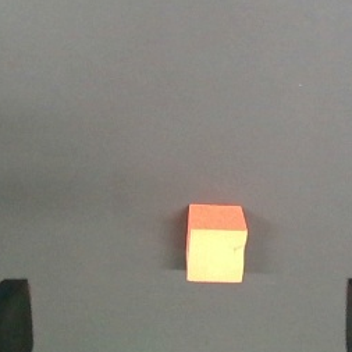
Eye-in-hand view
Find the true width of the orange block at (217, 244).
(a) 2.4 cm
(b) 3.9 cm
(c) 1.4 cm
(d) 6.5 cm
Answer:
d
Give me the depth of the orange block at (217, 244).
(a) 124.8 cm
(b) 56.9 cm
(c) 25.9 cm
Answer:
b
